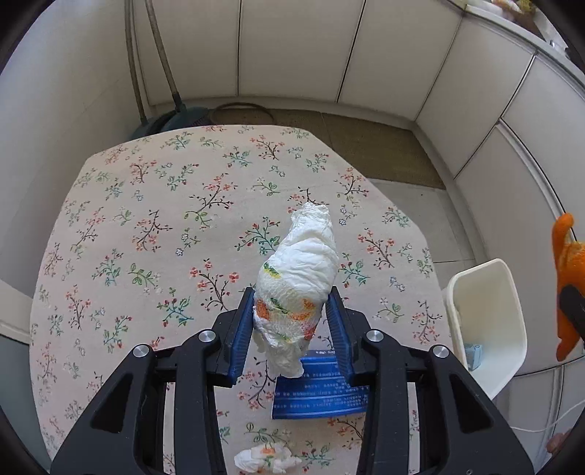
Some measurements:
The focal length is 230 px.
- the tissue at <295, 279> est. width: 3 cm
